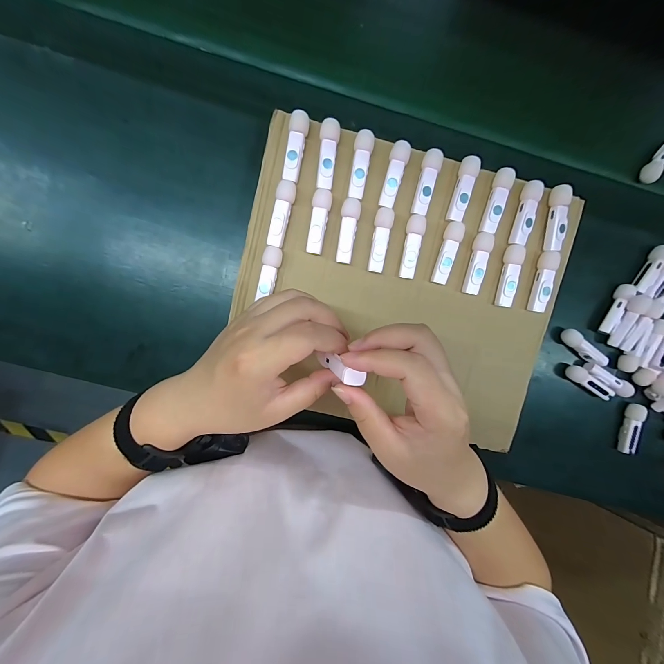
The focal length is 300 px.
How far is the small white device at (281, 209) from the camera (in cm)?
30.5
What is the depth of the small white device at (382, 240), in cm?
31.1
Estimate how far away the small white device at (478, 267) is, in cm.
31.7
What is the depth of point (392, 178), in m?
0.295
